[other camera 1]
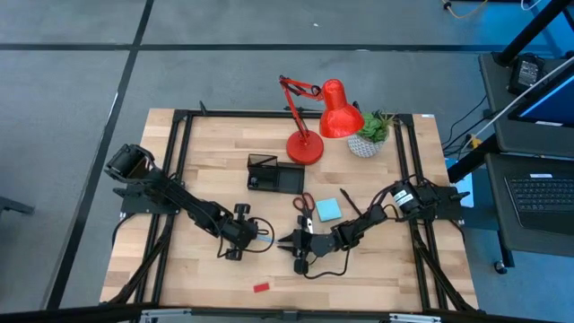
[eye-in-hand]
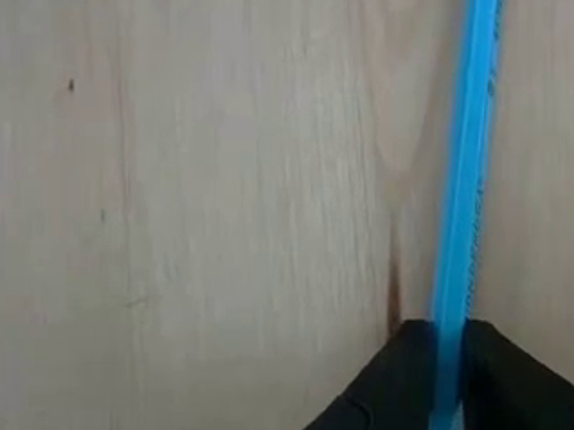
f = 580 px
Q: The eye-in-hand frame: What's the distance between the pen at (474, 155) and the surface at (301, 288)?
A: approx. 3.6 centimetres
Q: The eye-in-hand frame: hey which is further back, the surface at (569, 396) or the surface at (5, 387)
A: the surface at (5, 387)
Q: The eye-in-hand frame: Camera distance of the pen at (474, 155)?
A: approx. 9.2 centimetres
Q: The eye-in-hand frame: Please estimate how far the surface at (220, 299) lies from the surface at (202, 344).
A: approx. 0.8 centimetres
